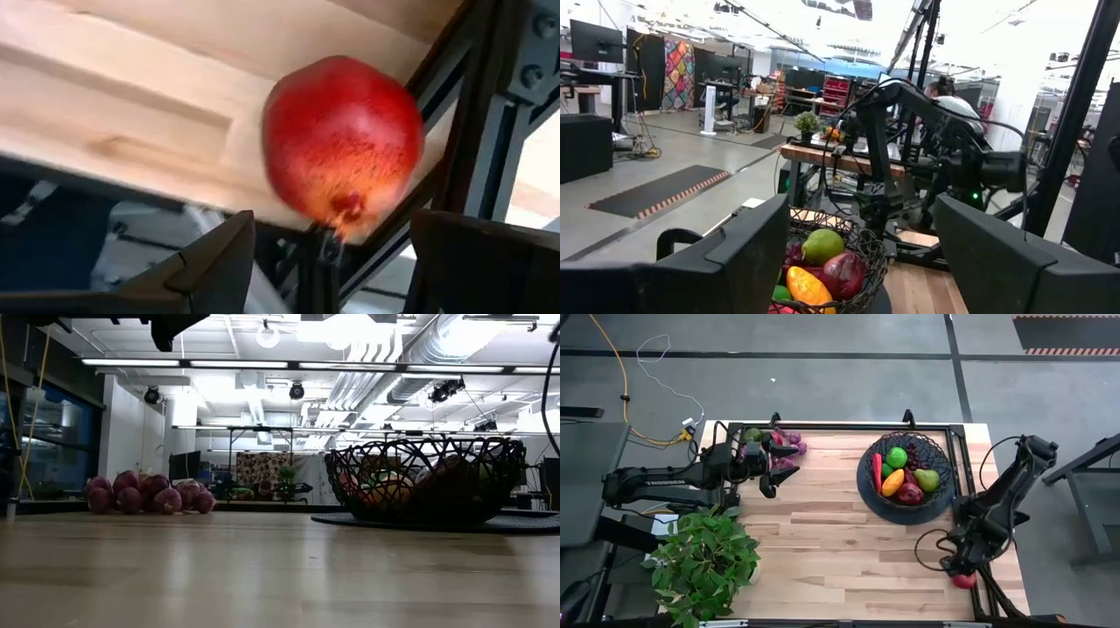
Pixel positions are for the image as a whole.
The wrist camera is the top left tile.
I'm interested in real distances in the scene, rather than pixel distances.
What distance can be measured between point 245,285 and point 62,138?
8.86 inches

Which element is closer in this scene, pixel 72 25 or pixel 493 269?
pixel 493 269

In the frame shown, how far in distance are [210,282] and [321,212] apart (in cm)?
8.7

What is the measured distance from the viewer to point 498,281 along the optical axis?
0.062 metres

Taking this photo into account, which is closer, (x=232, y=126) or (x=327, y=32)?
(x=327, y=32)

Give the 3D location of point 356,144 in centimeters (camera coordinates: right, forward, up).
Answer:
(3.2, 13.2, 0.5)

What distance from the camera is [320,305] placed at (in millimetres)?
263

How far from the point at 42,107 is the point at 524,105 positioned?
27.9cm

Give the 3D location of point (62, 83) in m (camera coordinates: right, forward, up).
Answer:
(-0.137, 0.217, 0.046)

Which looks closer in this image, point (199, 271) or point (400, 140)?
point (199, 271)

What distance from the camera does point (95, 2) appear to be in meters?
0.179

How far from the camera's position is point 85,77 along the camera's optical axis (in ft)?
0.696

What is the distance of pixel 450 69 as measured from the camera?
165 millimetres

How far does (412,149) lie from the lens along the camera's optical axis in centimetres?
14.0

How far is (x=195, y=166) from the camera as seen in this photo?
258mm

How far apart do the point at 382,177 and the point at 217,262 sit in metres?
0.090

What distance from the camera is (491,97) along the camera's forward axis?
122 millimetres
